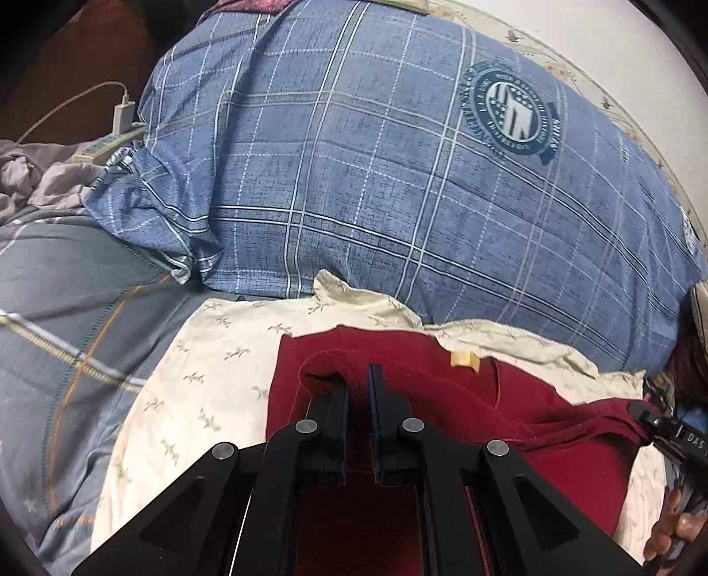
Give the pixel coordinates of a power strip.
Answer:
[104, 148]

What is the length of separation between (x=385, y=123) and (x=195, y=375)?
1.113ft

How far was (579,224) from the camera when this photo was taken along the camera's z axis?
287 millimetres

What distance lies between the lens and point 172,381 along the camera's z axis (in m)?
0.215

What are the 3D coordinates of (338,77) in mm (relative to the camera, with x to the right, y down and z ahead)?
(-22, -274, 253)

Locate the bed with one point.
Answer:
(67, 301)

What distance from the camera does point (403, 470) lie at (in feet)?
0.213

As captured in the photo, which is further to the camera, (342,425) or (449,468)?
(342,425)

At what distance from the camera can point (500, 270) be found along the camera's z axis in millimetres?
318

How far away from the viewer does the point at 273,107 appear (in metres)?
0.272

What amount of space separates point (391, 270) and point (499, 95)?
0.925 ft

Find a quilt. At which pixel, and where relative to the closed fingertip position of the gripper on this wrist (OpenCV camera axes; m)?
[376, 177], offset (0.024, -0.180, 0.165)

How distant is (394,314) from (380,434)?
264 millimetres

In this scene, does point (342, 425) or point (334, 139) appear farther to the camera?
point (334, 139)

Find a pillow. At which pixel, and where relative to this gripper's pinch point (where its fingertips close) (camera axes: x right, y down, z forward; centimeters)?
[213,368], offset (-13.6, 2.7, 10.1)

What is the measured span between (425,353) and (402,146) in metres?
0.237

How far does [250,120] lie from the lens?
0.277 m

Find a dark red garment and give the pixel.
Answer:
(553, 448)

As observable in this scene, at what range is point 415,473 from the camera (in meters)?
0.065

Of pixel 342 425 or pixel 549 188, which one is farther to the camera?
pixel 549 188

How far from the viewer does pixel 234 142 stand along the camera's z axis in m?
0.287

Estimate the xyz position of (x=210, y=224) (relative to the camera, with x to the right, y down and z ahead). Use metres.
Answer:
(-0.190, -0.103, 0.316)
